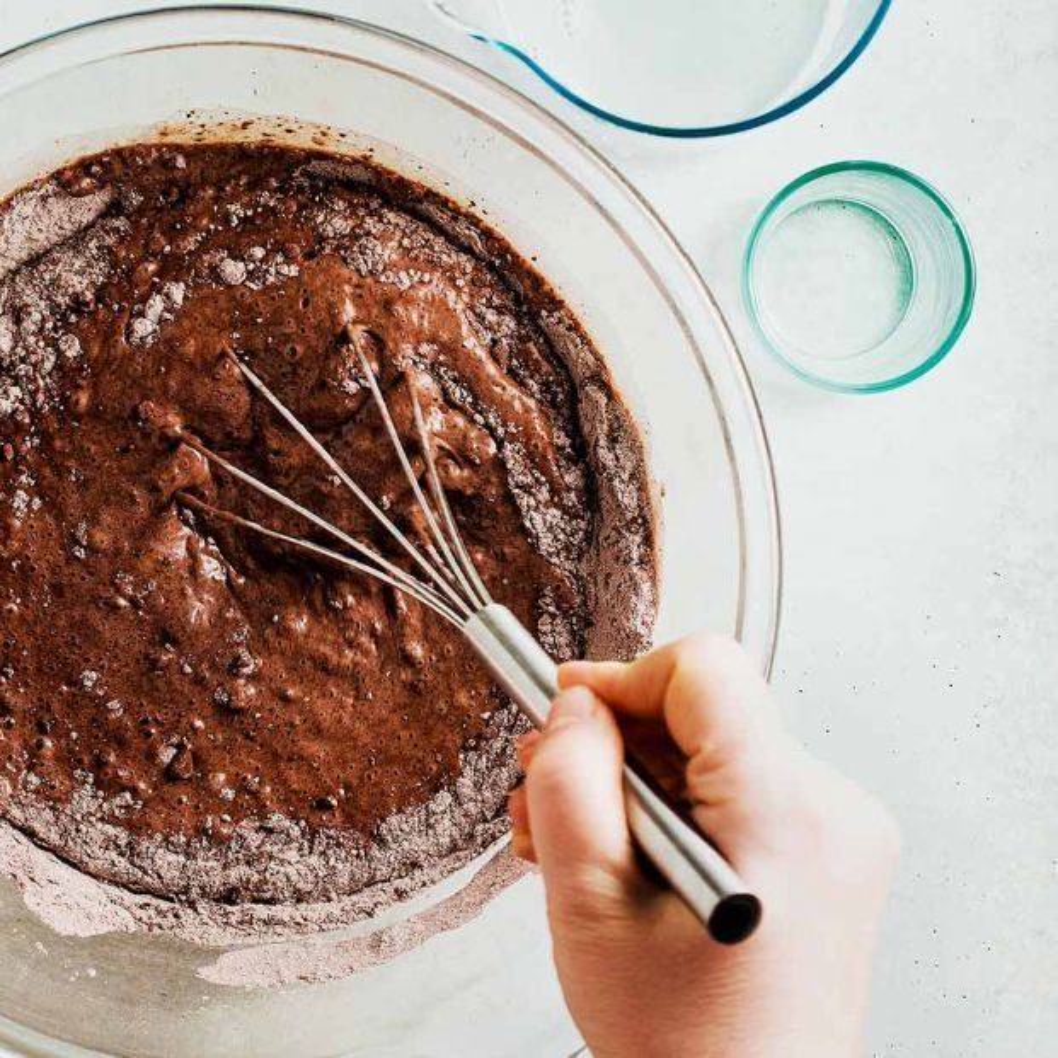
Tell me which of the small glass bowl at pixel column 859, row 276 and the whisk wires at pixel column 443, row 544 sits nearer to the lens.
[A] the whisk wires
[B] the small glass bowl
A
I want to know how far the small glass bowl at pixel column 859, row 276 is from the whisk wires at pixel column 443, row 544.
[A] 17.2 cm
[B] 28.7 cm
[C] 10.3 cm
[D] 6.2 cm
A
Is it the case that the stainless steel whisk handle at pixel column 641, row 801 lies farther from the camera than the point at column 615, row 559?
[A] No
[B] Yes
A
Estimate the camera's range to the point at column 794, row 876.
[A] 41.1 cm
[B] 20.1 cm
A
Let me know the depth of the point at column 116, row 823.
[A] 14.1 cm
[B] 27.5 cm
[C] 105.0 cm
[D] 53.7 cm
D
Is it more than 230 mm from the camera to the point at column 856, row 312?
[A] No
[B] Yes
B
